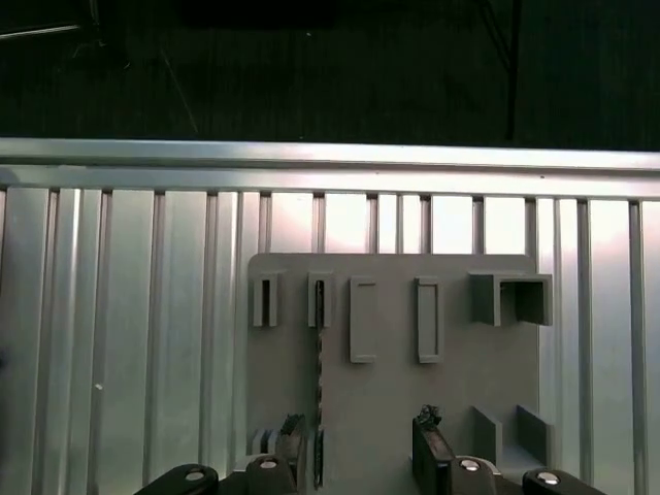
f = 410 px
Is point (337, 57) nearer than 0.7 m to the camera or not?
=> no
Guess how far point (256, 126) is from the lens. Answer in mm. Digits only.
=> 1105
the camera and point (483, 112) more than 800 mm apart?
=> yes
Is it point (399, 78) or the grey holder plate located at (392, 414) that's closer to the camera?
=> grey holder plate located at (392, 414)
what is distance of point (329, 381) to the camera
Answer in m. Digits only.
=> 0.290
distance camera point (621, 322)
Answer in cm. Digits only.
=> 30.0
